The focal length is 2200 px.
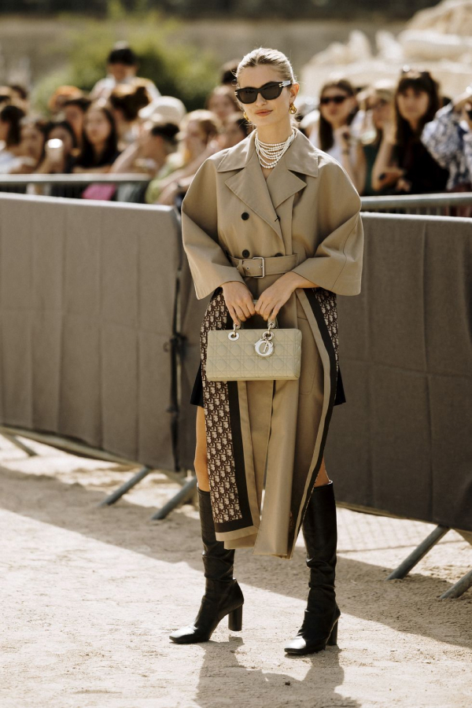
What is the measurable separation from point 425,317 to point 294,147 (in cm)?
193

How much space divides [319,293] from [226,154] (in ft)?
1.99

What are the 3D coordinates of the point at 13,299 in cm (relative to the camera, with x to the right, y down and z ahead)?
(-137, -34, 1355)

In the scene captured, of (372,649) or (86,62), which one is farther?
(86,62)

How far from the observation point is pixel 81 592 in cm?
930

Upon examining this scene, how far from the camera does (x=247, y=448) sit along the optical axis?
7.76 m

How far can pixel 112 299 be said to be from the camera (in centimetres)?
1227

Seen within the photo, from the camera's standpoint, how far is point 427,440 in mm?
9645

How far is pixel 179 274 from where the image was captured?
11483 millimetres

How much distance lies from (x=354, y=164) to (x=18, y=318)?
2.86 m

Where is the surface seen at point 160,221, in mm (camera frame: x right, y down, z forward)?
(-398, -695, 11550)

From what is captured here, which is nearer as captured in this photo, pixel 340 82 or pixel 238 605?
pixel 238 605

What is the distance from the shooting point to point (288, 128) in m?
7.83

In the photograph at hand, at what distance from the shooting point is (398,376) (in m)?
9.84

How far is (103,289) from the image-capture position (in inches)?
486

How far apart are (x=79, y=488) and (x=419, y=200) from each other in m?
3.16

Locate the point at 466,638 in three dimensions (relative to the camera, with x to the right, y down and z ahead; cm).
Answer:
(88, 109, 841)

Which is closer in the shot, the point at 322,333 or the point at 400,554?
the point at 322,333

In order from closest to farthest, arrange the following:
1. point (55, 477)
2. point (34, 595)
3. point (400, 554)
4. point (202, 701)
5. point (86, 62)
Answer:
1. point (202, 701)
2. point (34, 595)
3. point (400, 554)
4. point (55, 477)
5. point (86, 62)

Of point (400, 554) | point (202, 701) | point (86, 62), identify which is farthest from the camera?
point (86, 62)

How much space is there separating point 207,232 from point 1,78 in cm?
6833

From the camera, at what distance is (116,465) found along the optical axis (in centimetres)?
1470

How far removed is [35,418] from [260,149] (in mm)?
5966
